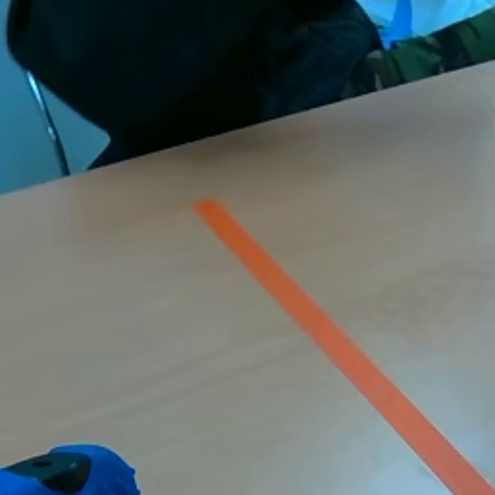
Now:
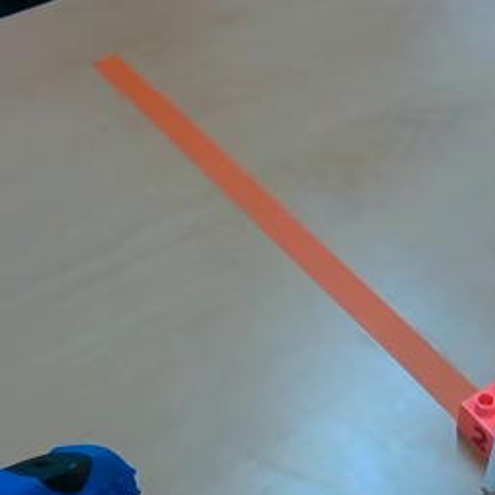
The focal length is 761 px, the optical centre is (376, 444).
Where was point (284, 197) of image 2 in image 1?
[354, 334]
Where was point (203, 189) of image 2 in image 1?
[281, 322]
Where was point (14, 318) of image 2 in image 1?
[99, 427]
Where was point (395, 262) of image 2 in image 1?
[455, 401]
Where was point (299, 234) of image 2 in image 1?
[367, 368]
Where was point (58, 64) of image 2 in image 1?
[160, 204]
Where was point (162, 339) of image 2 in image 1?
[233, 457]
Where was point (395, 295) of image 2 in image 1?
[454, 431]
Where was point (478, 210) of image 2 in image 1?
out of view
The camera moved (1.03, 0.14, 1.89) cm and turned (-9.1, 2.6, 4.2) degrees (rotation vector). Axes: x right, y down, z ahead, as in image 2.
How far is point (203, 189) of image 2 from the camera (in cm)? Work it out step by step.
In image 1: (281, 322)
Lens distortion: small
Without the rotation = (281, 322) rotated by (9.1, -2.6, -4.2) degrees = (228, 201)
Shift in x = 228 - 203 = 25 px
Pixels from centre = 228 - 376 = -148 px
Depth = (focal length * move right - pixels from centre * move ahead) / shift = (761 * 1.03 - (-148) * 1.89) / 25 = (783.83 - (-279.72)) / 25 = 1063.55 / 25 = 42.5 cm
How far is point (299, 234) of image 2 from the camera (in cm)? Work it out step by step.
In image 1: (367, 368)
Lens distortion: small
Without the rotation = (367, 368) rotated by (9.1, -2.6, -4.2) degrees = (321, 245)
Shift in x = 321 - 299 = 22 px
Pixels from centre = 321 - 376 = -55 px
Depth = (focal length * move right - pixels from centre * move ahead) / shift = (761 * 1.03 - (-55) * 1.89) / 22 = (783.83 - (-103.95)) / 22 = 887.78 / 22 = 40.4 cm
